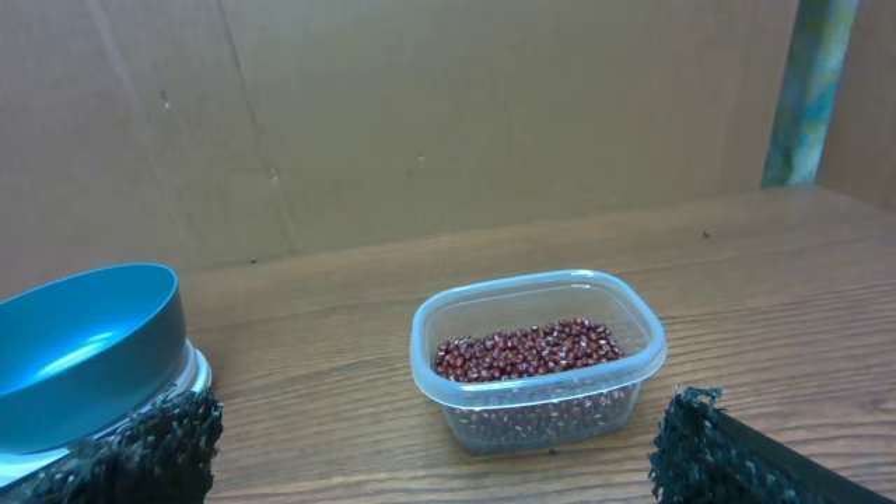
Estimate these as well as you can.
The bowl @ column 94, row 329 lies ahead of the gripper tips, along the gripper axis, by 260 millimeters.
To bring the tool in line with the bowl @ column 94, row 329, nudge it left.
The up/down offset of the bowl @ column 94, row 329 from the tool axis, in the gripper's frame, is 159 millimeters down.
